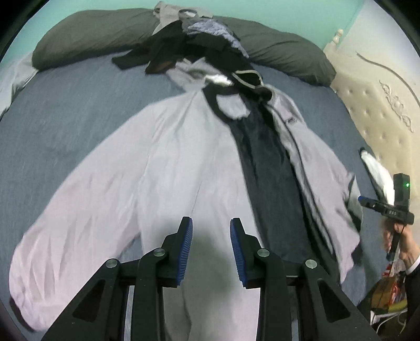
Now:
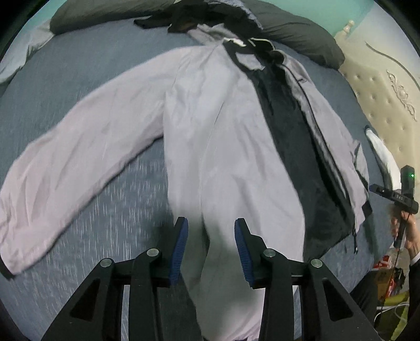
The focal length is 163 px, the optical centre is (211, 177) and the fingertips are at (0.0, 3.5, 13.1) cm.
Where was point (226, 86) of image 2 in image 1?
[205, 154]
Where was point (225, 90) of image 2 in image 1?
[204, 159]
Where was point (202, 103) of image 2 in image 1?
[179, 185]
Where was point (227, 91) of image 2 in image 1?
[206, 160]
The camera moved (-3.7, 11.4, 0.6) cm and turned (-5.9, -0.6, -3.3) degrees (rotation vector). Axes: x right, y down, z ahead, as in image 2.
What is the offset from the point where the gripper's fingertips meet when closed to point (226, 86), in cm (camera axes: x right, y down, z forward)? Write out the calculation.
Same point in image 1: (205, 154)
Lens distortion: too large to triangulate
Depth by eye ≈ 28.7 cm
Right of the camera ≈ 3.0 cm
Down from the camera ≈ -18.2 cm
From the fingertips = (right, down, depth) - fingertips = (3.0, -18.2, 28.7) - (0.0, 3.5, 13.1) = (3.0, -21.7, 15.6) cm
Would closing now pinch that exact spot? no
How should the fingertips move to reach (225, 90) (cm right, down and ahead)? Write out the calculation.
Same point in image 1: (204, 159)
Lens distortion: too large to triangulate
Depth by eye ≈ 28.5 cm
Right of the camera ≈ 2.7 cm
Down from the camera ≈ -17.2 cm
From the fingertips = (right, down, depth) - fingertips = (2.7, -17.2, 28.5) - (0.0, 3.5, 13.1) = (2.7, -20.7, 15.4) cm
Would closing now pinch that exact spot? no
